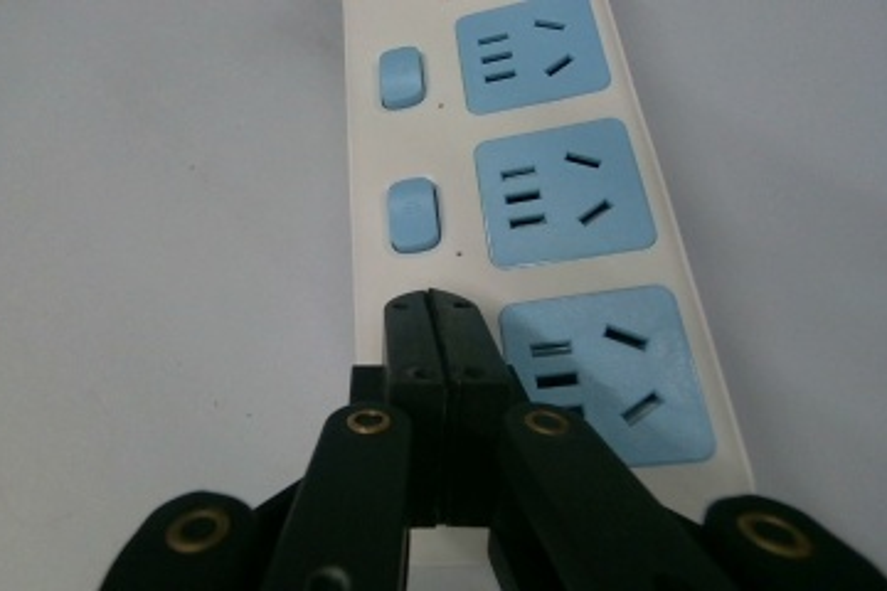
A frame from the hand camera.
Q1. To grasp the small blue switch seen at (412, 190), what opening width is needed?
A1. 1.1 cm

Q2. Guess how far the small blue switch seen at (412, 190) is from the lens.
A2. 12.6 cm

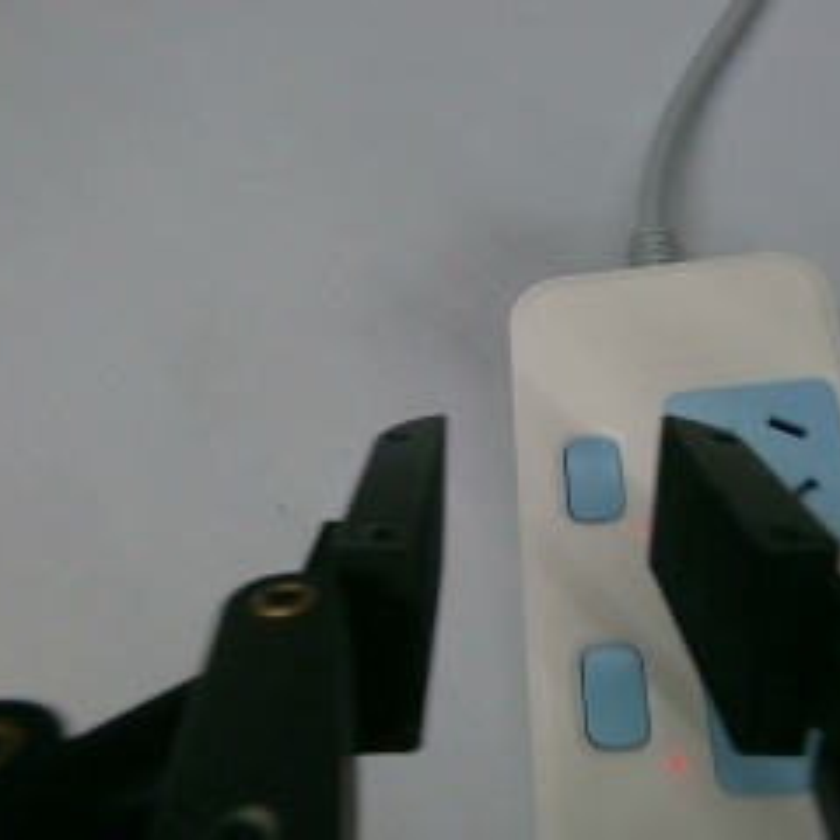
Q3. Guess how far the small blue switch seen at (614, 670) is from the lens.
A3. 13.8 cm

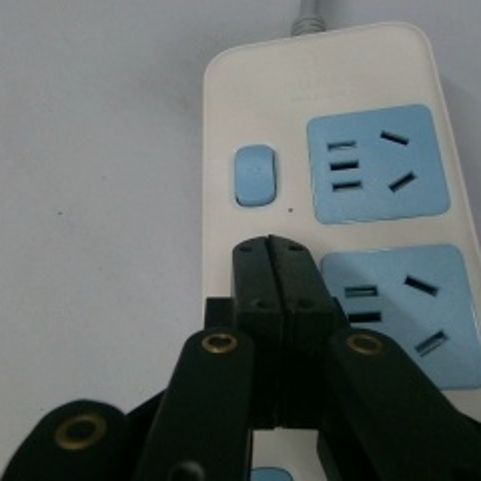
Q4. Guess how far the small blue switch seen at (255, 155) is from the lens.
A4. 12.4 cm

